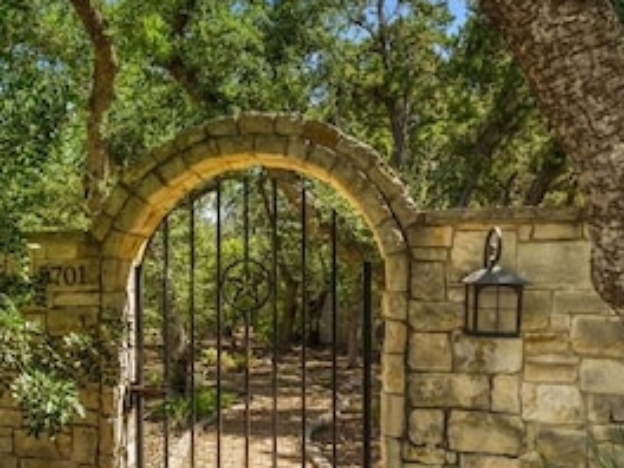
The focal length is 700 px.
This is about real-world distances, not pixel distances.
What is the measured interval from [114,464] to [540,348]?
7.71 ft

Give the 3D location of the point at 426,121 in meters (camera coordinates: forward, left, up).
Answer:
(12.34, -1.72, 1.80)

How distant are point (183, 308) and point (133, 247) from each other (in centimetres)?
1052

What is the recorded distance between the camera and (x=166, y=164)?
392cm

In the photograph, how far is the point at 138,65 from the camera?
8410 millimetres

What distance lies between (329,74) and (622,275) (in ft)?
26.5

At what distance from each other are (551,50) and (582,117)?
7.9 inches

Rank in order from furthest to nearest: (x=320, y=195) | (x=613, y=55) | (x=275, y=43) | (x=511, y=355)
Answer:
1. (x=275, y=43)
2. (x=320, y=195)
3. (x=511, y=355)
4. (x=613, y=55)

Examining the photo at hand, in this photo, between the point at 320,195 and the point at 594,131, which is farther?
the point at 320,195

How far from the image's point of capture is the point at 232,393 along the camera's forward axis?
10001 millimetres

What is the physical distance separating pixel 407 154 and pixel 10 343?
9194 mm

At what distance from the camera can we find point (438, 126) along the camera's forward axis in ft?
40.1

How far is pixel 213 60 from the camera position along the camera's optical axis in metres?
8.40

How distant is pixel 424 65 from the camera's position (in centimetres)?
1110

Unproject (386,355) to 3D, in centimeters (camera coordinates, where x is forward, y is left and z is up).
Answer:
(386, -36, -65)

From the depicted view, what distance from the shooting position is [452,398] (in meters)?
3.81

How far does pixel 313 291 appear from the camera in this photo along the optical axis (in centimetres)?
1993

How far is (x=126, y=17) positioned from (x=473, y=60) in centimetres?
432

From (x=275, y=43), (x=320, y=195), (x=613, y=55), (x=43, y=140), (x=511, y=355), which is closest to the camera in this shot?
(x=613, y=55)

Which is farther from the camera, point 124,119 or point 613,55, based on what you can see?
point 124,119

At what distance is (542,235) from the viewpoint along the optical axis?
12.4 ft

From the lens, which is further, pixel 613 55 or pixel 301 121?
pixel 301 121

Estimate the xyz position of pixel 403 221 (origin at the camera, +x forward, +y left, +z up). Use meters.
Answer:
(3.86, -0.43, 0.06)
